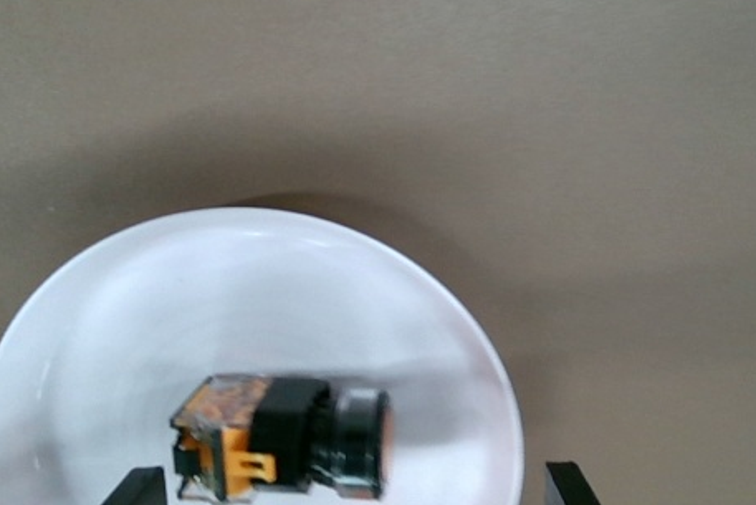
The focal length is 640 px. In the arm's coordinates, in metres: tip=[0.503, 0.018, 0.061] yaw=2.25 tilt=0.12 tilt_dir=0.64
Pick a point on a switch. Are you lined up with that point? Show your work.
Switch: at (280, 434)
Going straight down, the gripper lands at: (361, 405)
Error right in the picture ~ -0.025 m
Error up in the picture ~ -0.007 m
Picture right, in the arm's axes = (cos(yaw), sin(yaw)) = (cos(2.25), sin(2.25)) = (-0.628, 0.778)
Picture up, in the arm's axes = (-sin(yaw), cos(yaw)) = (-0.778, -0.628)
Move = error right * picture right + error up * picture up = -0.025 * (-0.628, 0.778) + (-0.007) * (-0.778, -0.628) = (0.021, -0.015) m
Goal = tip + move = (0.503, 0.018) + (0.021, -0.015) = (0.524, 0.003) m
Distance to move = sqrt(0.021**2 + (-0.015)**2) = 0.026 m
Lined up (within 0.02 m)? 0.026 >= 0.02, so no
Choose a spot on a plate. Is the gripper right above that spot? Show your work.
Plate: at (80, 355)
Going straight down, the gripper lands at: (361, 405)
Error right in the picture ~ -0.100 m
Error up in the picture ~ 0.007 m
Picture right, in the arm's axes = (cos(yaw), sin(yaw)) = (cos(2.25), sin(2.25)) = (-0.628, 0.778)
Picture up, in the arm's axes = (-sin(yaw), cos(yaw)) = (-0.778, -0.628)
Move = error right * picture right + error up * picture up = -0.100 * (-0.628, 0.778) + 0.007 * (-0.778, -0.628) = (0.057, -0.082) m
Goal = tip + move = (0.503, 0.018) + (0.057, -0.082) = (0.560, -0.064) m
Distance to move = sqrt(0.057**2 + (-0.082)**2) = 0.100 m
Lined up (within 0.02 m)? 0.100 >= 0.02, so no
